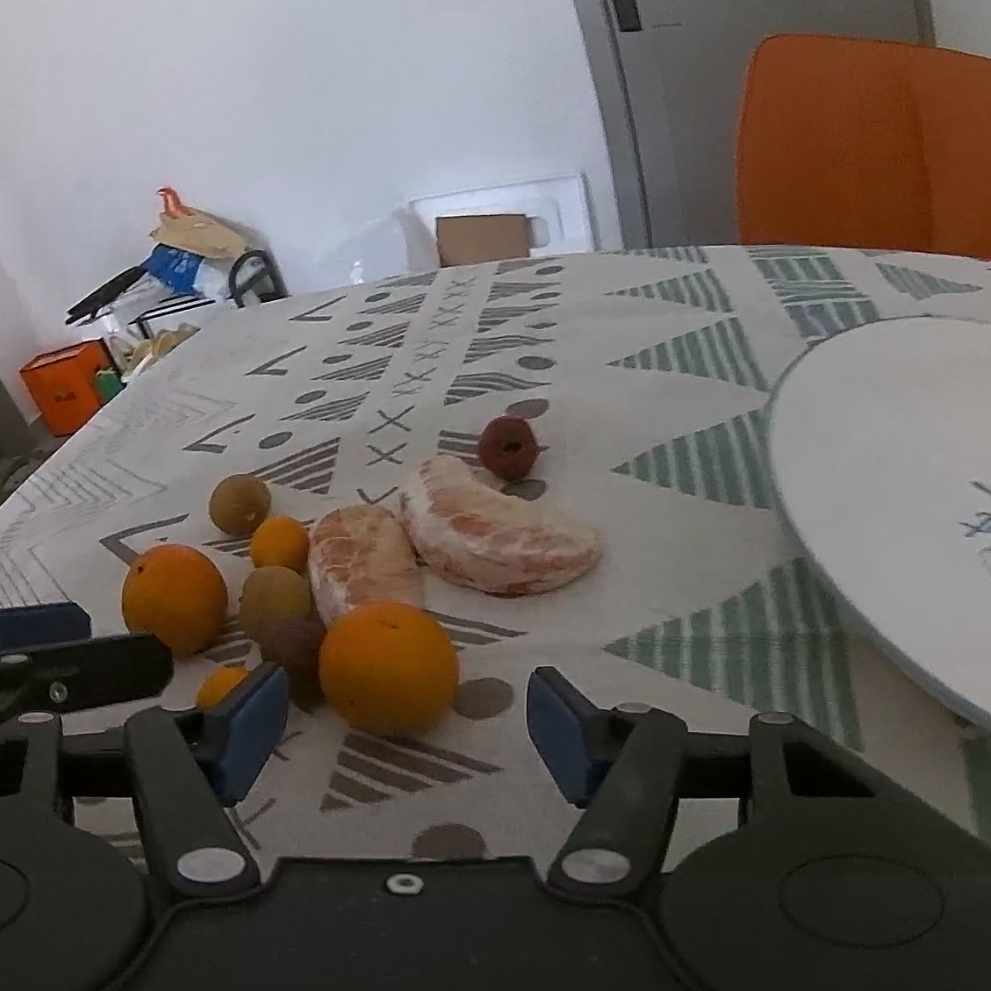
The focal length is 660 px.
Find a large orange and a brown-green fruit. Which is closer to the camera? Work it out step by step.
Large orange: pixel (388, 663), depth ~ 17.1 cm
Brown-green fruit: pixel (242, 497), depth ~ 27.1 cm
Depths: 17.1 < 27.1
Closer to the camera: large orange
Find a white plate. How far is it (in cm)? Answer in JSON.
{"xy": [929, 469], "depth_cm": 18.2}
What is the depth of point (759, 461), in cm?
22.0
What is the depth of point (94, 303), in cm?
183.4
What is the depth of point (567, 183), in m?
1.416
